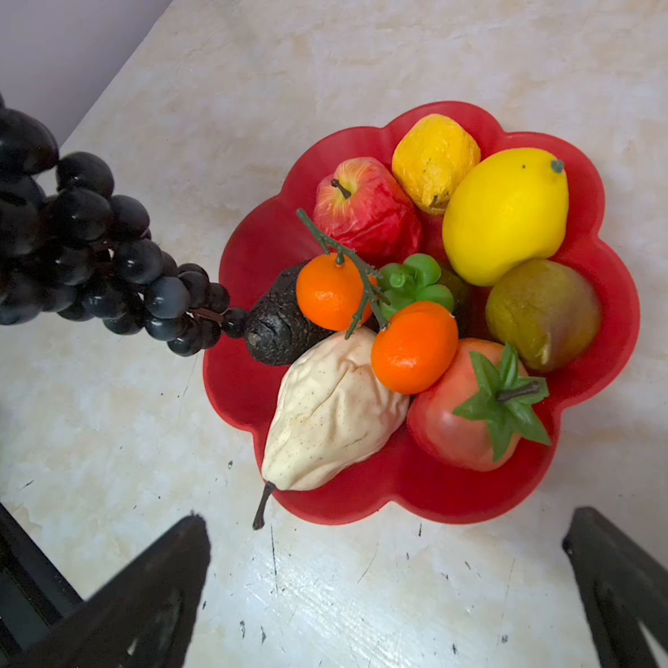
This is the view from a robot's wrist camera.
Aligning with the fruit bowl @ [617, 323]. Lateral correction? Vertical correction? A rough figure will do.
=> 109 millimeters right and 6 millimeters up, then it's aligned.
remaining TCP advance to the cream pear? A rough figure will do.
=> Approximately 83 millimeters.
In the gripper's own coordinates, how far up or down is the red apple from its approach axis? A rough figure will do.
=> That's 47 millimeters up, gripper frame.
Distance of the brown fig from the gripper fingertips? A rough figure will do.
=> I estimate 115 millimeters.
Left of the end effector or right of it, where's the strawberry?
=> Confirmed: right.
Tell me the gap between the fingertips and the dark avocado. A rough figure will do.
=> 142 millimeters from the fingertips.
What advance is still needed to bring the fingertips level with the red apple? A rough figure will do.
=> Estimated 170 millimeters.
